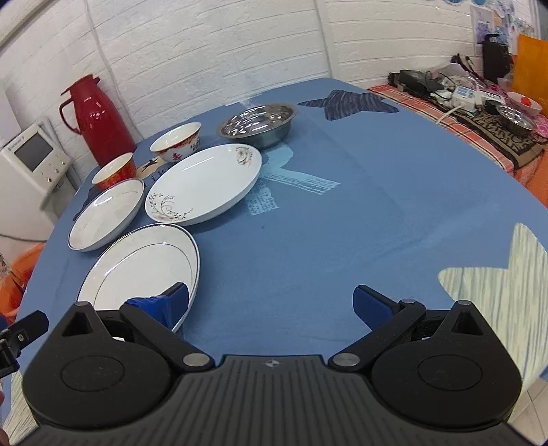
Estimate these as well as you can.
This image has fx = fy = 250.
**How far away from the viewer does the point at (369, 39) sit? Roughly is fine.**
69 centimeters.

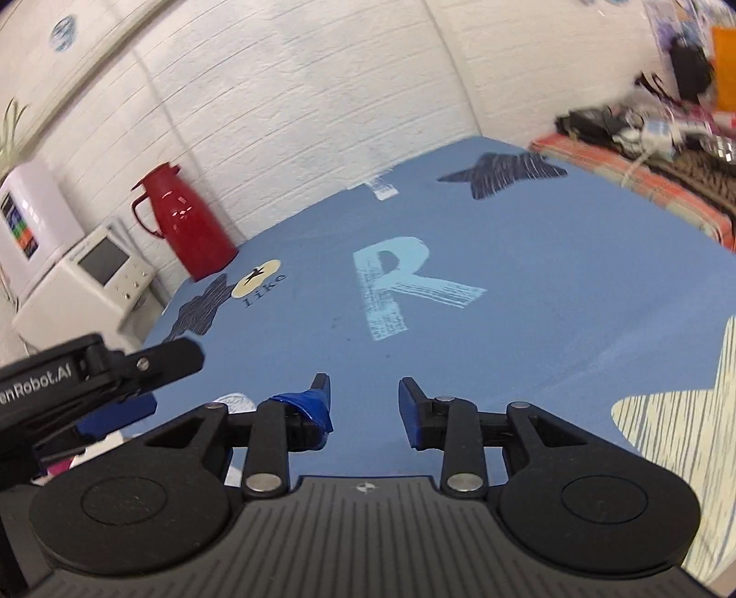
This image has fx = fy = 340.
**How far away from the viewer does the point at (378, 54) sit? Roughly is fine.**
66 centimeters.

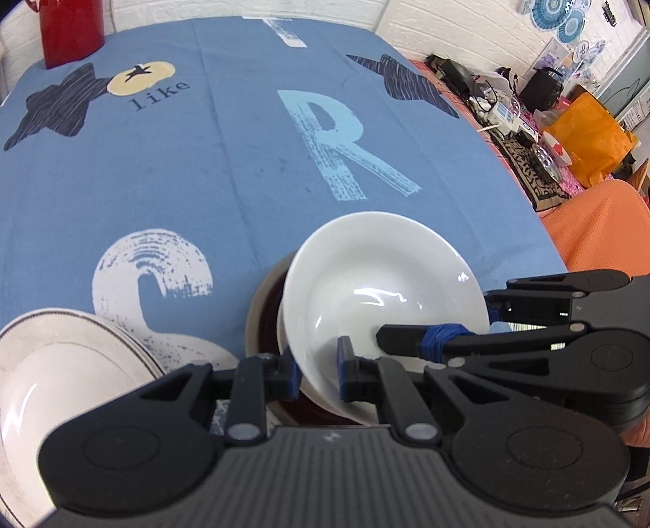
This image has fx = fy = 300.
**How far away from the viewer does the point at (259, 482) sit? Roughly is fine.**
4 centimeters.

